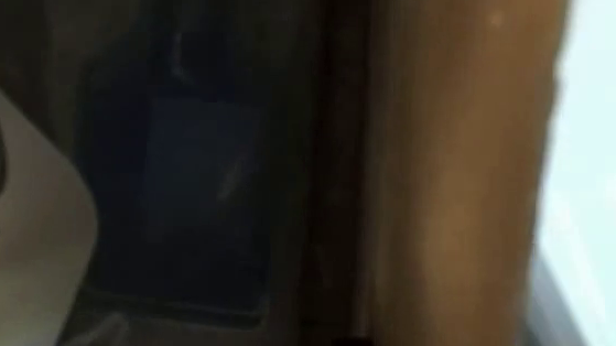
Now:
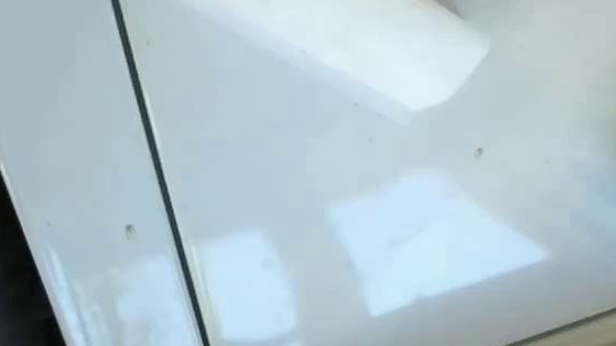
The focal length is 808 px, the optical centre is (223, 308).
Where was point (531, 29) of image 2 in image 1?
out of view
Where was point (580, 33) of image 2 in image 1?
out of view
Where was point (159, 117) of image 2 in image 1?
out of view
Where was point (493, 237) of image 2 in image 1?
out of view
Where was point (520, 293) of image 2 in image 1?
out of view
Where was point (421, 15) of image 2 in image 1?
out of view
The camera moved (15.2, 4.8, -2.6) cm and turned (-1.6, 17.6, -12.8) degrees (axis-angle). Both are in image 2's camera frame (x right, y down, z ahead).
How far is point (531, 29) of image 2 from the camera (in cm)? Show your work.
Match in image 1: out of view, so can't triangulate
Depth ≈ 47.0 cm
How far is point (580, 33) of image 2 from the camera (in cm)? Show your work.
Match in image 1: out of view, so can't triangulate
Depth ≈ 48.0 cm
